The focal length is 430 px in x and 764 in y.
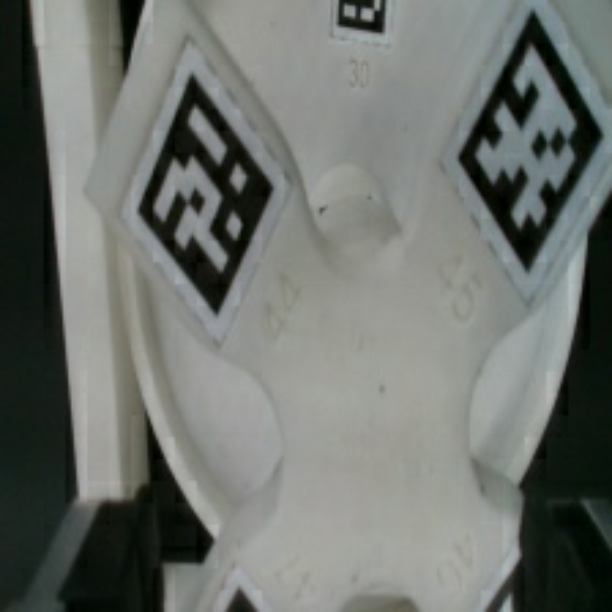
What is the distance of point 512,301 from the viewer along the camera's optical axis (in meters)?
0.088

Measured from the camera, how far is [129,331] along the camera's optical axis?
0.662 ft

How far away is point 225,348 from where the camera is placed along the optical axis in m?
0.092

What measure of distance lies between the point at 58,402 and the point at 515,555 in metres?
0.215

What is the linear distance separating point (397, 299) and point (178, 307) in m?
0.046

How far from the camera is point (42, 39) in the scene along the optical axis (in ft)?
0.555

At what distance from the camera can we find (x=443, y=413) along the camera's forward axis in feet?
0.303

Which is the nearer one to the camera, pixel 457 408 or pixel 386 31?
pixel 457 408

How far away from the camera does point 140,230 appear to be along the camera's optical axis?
8.9 cm

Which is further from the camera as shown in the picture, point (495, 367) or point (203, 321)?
point (495, 367)

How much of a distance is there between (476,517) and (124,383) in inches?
6.35

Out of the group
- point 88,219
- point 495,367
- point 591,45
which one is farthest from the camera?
point 495,367

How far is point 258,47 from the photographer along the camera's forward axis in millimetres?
189

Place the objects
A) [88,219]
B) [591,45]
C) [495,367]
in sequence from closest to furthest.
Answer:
[591,45], [88,219], [495,367]

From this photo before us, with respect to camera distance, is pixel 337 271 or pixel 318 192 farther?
pixel 318 192

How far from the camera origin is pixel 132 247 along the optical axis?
0.089m

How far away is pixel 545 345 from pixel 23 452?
0.265 m

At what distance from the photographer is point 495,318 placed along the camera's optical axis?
89mm

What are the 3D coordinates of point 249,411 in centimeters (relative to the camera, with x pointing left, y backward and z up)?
(3.0, -21.7, -3.1)

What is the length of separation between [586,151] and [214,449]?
18.0 centimetres

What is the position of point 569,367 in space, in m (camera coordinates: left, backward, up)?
(-0.126, -0.211, -0.018)

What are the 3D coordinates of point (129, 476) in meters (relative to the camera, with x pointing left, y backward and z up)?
(0.087, -0.209, -0.048)

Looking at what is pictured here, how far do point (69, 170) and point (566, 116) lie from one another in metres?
0.175
